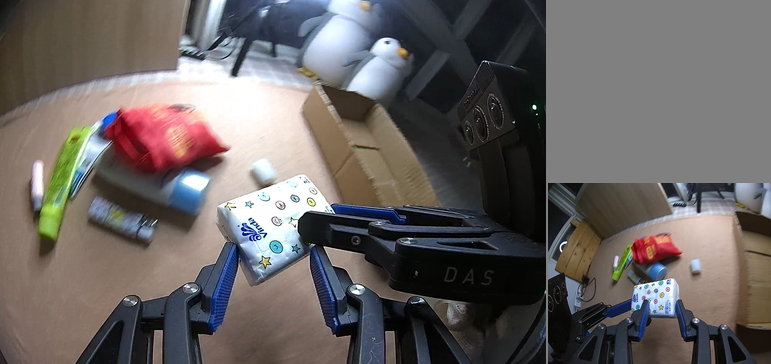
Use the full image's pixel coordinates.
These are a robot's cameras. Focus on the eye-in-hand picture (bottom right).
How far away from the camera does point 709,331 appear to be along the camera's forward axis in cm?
6.3

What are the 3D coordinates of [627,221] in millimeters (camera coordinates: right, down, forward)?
(-179, -285, 450)

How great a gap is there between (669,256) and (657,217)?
0.267 metres

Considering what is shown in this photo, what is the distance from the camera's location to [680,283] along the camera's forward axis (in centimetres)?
21.4

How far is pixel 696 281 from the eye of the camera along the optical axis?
7.81 inches

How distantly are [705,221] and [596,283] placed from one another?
55.4cm

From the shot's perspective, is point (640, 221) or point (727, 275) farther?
point (640, 221)

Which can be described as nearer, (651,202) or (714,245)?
(714,245)

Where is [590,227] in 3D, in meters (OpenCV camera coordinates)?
(-0.566, -0.383, 0.558)

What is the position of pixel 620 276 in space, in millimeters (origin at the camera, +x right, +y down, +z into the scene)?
(-146, 10, 333)

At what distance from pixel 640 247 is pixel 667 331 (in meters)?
0.214

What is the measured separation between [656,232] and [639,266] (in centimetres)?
15.6

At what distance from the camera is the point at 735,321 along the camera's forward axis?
124 millimetres

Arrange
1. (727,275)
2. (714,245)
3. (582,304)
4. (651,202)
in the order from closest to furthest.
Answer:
1. (727,275)
2. (714,245)
3. (651,202)
4. (582,304)

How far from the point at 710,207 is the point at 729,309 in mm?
365

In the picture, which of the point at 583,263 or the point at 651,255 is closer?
the point at 651,255

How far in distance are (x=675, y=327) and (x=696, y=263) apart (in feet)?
0.479

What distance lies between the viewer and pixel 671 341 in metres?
0.167

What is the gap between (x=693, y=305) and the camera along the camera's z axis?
0.182 m

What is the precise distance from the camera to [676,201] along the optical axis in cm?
38.1

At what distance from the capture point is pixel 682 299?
0.647ft

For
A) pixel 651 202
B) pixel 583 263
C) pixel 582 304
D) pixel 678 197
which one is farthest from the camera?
pixel 583 263

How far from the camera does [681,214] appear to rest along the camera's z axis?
0.323 metres
